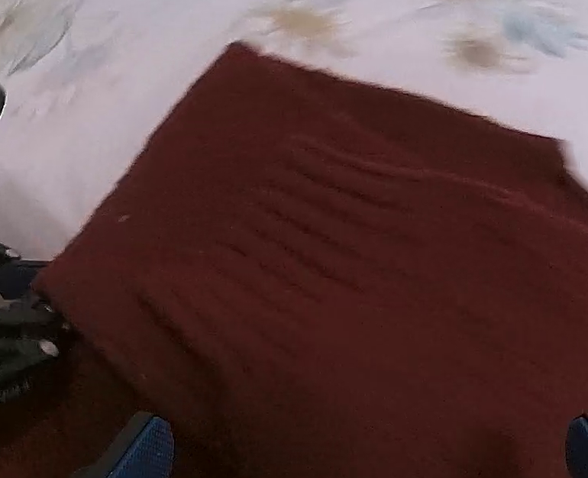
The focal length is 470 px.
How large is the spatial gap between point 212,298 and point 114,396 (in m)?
0.059

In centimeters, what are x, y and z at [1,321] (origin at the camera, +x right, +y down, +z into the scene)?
(-11.0, 2.7, 14.8)

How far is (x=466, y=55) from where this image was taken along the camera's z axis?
286 mm

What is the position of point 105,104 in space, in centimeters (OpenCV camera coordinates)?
(-11.7, -8.2, 26.5)

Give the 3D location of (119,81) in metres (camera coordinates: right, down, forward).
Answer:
(-0.113, -0.100, 0.275)

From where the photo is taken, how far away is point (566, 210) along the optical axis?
212mm

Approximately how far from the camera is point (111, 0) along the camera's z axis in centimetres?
32.3

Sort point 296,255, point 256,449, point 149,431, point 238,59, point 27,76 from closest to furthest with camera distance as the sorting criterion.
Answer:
1. point 149,431
2. point 256,449
3. point 296,255
4. point 238,59
5. point 27,76

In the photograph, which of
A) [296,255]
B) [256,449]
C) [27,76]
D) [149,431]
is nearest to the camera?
[149,431]

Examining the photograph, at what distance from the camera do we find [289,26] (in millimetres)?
295

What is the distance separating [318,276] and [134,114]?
15.5 cm

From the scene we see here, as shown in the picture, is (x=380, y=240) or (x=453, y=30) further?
(x=453, y=30)

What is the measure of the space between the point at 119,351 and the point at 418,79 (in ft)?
0.734

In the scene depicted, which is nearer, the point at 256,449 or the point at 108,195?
the point at 256,449

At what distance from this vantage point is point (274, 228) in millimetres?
198

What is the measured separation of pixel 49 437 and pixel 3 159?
0.562 feet

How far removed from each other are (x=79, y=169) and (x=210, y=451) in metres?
0.167

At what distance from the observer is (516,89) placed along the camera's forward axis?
26.9cm

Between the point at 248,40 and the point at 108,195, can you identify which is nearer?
the point at 108,195

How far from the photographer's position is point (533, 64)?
0.284m

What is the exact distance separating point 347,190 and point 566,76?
208 mm

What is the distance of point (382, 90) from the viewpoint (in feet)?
0.804

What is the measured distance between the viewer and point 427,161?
0.221 meters
